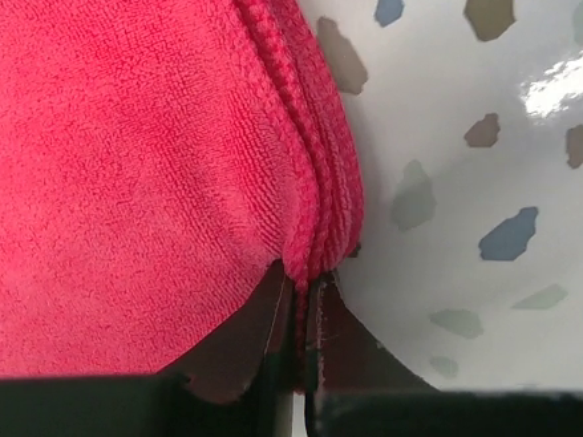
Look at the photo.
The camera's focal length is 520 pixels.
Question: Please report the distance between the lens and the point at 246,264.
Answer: 14.6 centimeters or so.

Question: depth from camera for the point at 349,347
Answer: I'd estimate 8.7 centimeters.

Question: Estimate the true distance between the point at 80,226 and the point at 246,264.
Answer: Estimated: 4.8 centimeters.

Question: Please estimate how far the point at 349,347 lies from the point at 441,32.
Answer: It comes to 8.1 centimeters.

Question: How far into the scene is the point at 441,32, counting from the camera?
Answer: Somewhere near 12.3 centimeters.

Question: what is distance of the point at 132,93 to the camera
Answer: It's roughly 13.3 centimeters from the lens.

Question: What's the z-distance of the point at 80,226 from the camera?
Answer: It's roughly 15.1 centimeters from the lens.

